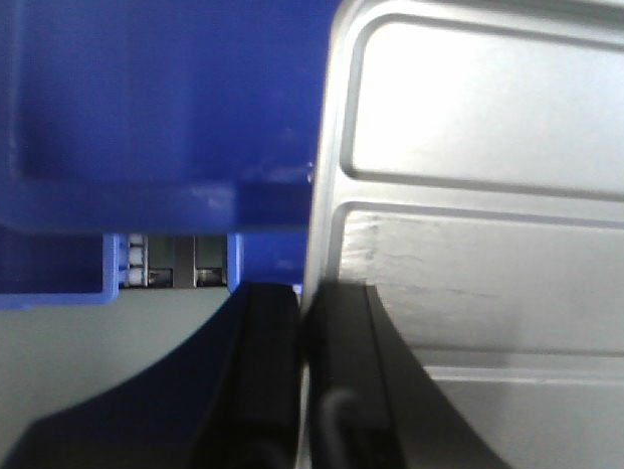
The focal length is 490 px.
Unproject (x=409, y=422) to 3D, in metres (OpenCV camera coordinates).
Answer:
(0.013, 0.024, 0.066)

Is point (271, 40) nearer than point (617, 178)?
No

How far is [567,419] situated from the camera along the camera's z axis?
144 mm

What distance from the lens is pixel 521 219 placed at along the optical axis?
0.413ft

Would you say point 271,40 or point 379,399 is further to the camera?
point 271,40

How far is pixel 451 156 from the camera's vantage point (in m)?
0.118

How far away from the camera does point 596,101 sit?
0.122m

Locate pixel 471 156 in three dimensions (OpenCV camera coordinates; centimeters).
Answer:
(3.8, -1.9, 11.9)

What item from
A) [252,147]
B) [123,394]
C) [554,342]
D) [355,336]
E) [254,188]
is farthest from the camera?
[252,147]

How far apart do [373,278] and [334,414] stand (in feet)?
0.184

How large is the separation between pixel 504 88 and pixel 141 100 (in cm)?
18.4

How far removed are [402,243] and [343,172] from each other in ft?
0.075

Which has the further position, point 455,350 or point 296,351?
point 455,350

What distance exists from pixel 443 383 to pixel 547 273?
3.9 centimetres

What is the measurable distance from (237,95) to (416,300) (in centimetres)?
17.8

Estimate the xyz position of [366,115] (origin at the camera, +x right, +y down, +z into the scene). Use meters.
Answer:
(0.013, -0.029, 0.118)

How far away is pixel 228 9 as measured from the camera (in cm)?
26.5

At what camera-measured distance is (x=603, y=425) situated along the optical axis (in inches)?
5.75

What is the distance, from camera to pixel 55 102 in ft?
0.704

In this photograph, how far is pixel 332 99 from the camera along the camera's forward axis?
11.3 centimetres

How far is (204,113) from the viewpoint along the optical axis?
258mm

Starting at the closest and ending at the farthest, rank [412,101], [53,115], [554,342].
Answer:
[412,101] → [554,342] → [53,115]

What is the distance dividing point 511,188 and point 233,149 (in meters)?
0.171
